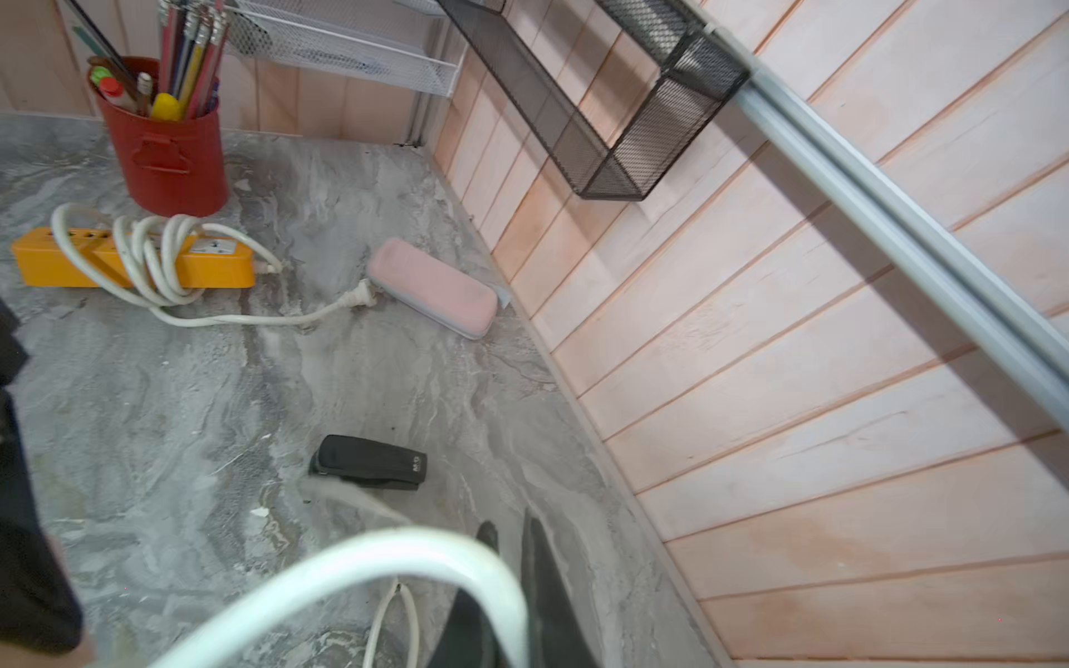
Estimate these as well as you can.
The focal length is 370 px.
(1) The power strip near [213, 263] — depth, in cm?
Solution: 35.1 centimetres
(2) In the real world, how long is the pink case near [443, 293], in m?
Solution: 0.167 metres
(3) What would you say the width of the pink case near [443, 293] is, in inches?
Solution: 2.8 inches
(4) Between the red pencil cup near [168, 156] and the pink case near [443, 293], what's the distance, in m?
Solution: 0.299 metres
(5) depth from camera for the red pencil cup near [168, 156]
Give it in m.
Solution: 0.369 metres
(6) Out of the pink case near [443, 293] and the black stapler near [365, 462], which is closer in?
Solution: the black stapler
